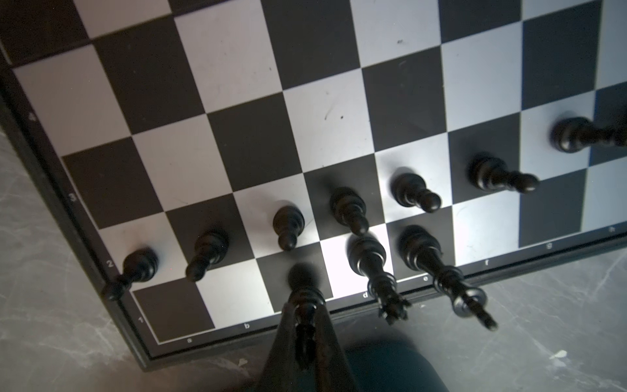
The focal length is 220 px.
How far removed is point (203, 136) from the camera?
101 millimetres

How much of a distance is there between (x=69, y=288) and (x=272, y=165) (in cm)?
15.9

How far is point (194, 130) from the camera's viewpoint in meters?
0.101

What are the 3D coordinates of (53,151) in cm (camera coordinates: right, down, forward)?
(-11.6, -1.8, 10.1)

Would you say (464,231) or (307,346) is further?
(464,231)

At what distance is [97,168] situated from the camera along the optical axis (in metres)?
0.103

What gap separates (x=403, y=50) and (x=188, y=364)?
228mm

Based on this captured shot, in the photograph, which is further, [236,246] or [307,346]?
[236,246]

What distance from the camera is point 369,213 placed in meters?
0.114

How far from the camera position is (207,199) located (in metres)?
0.109

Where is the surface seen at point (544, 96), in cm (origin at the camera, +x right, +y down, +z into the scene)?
(11.2, -4.2, 10.3)

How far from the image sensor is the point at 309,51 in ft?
0.309

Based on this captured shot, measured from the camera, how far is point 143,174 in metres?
0.105

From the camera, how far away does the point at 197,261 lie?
98 mm

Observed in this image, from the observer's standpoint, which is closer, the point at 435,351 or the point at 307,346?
the point at 307,346

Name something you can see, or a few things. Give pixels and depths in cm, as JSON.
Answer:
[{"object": "board", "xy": [237, 61], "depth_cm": 9.4}]

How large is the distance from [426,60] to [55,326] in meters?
0.268

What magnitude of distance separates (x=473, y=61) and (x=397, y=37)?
3.6 centimetres
